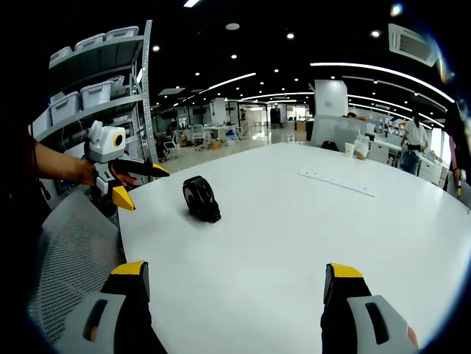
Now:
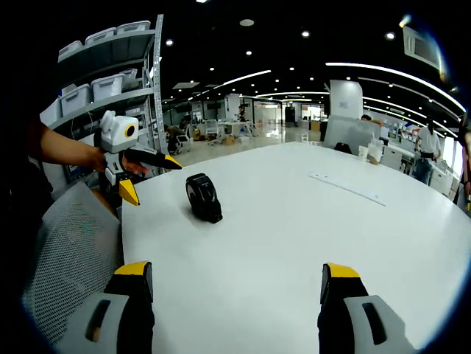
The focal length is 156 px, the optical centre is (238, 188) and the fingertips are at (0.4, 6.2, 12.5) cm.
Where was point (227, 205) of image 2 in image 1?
[223, 205]
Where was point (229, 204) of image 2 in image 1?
[225, 206]
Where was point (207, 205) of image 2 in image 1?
[205, 206]
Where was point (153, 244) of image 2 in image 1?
[152, 247]
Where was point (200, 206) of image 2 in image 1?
[198, 208]
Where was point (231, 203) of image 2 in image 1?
[226, 205]
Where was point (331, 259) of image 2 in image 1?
[333, 260]
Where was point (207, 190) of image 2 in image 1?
[206, 191]
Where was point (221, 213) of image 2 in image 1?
[219, 213]
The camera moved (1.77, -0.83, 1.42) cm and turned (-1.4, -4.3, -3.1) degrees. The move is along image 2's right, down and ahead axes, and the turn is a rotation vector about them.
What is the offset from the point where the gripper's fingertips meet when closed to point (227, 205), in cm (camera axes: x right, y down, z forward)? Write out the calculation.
In image 1: (223, 205)
Lens distortion: small
With the camera's turn undone = (223, 205) rotated by (1.4, 4.3, 3.1) degrees = (234, 201)
Disparity in x = 234 - 227 = 7 px, too small to triangulate
Depth by eye ~ 37.3 cm
Right of the camera ~ -2.7 cm
Down from the camera ~ 4.2 cm
Offset = (right, down, depth) - fingertips = (-2.7, 4.2, 37.3) - (0.4, 6.2, 12.5) = (-3.1, -2.0, 24.8) cm
Between the fingers? no
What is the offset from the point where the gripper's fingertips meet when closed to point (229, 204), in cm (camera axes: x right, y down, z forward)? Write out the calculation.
In image 1: (225, 206)
Lens distortion: small
With the camera's turn undone = (225, 206) rotated by (1.4, 4.3, 3.1) degrees = (236, 202)
Disparity in x = 236 - 229 = 7 px, too small to triangulate
Depth by eye ~ 37.5 cm
Right of the camera ~ -2.0 cm
Down from the camera ~ 4.0 cm
Offset = (right, down, depth) - fingertips = (-2.0, 4.0, 37.5) - (0.4, 6.2, 12.5) = (-2.4, -2.2, 25.0) cm
Between the fingers? no
